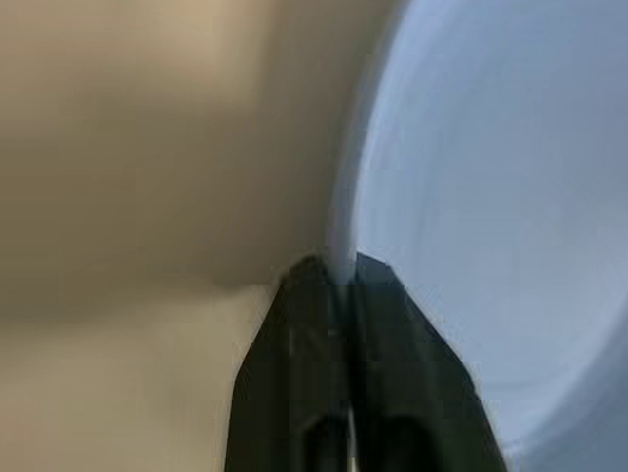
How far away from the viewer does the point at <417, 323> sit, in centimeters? Roughly 7.3 centimeters.
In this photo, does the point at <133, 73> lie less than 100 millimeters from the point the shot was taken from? Yes.
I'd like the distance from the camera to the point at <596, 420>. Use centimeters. Roughly 17.3 centimeters.
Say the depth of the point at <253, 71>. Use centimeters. Roughly 9.2 centimeters.
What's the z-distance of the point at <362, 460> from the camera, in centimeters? Roughly 6.8 centimeters.
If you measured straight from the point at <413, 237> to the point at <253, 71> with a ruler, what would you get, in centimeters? Roughly 5.2 centimeters.
